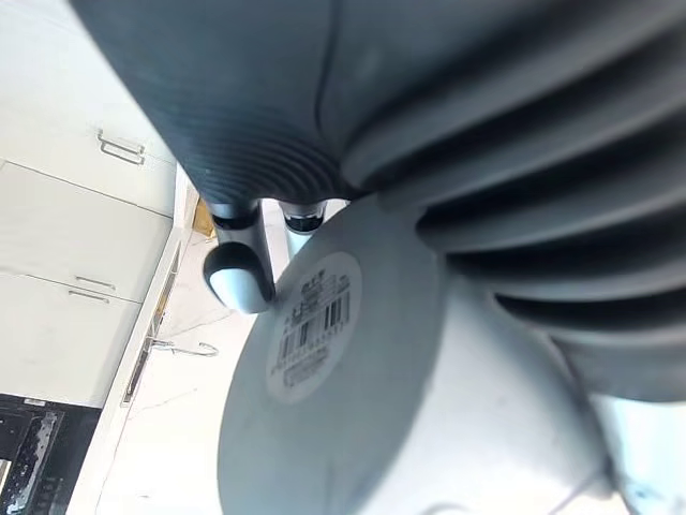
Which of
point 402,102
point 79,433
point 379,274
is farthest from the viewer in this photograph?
point 79,433

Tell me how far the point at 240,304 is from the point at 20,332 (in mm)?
1360

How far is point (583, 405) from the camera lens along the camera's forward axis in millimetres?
65

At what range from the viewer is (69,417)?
1.028 m

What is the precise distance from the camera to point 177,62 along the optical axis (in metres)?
0.053

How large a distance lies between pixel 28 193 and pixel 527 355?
153.3cm

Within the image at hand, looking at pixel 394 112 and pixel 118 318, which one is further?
pixel 118 318

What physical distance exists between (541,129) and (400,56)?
0.023 metres

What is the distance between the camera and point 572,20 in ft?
0.124

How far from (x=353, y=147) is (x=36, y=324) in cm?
141.6

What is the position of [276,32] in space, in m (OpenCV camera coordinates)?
(-0.011, -0.034, 0.047)

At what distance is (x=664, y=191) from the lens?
1.77 inches

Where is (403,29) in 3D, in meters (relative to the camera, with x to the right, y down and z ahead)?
(0.007, -0.032, 0.044)

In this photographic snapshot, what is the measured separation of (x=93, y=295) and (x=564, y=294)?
4.621 feet

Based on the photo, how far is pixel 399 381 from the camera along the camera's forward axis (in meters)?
0.059

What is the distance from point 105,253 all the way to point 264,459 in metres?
1.374

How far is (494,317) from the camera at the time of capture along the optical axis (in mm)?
61

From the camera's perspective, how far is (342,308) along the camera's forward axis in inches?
3.16

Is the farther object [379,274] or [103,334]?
[103,334]

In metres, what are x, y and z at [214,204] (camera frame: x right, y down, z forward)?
(-0.040, -0.018, 0.096)

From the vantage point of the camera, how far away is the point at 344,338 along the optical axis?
0.075 meters

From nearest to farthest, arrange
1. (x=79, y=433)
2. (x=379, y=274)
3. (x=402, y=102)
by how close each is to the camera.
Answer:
(x=402, y=102), (x=379, y=274), (x=79, y=433)

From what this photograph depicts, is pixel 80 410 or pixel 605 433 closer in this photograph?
pixel 605 433
